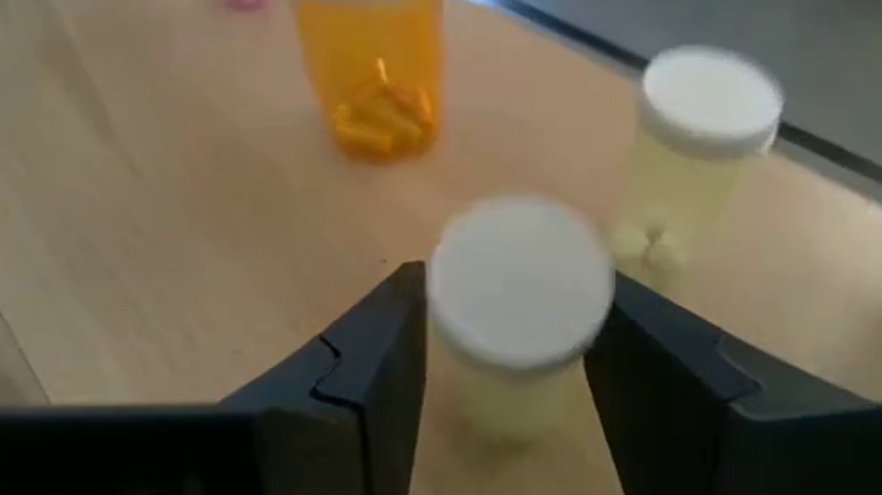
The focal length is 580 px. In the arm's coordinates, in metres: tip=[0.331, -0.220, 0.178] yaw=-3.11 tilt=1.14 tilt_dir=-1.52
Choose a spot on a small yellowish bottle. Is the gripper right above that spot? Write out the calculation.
Small yellowish bottle: at (519, 308)
Going straight down, the gripper lands at: (509, 285)
Gap right in the picture ~ -0.001 m
Gap up in the picture ~ -0.016 m
Picture right, in the arm's axes = (cos(yaw), sin(yaw)) = (cos(-3.11), sin(-3.11)) = (-1.000, -0.032)
Picture up, in the arm's axes = (-sin(yaw), cos(yaw)) = (0.032, -1.000)
Move = gap right * picture right + gap up * picture up = -0.001 * (-1.000, -0.032) + (-0.016) * (0.032, -1.000) = (0.000, 0.016) m
Target = tip + move = (0.331, -0.220) + (0.000, 0.016) = (0.331, -0.204) m
Length of the move = sqrt(0.000**2 + 0.016**2) = 0.016 m
Lined up (within 0.02 m)? 0.016 < 0.02, so yes
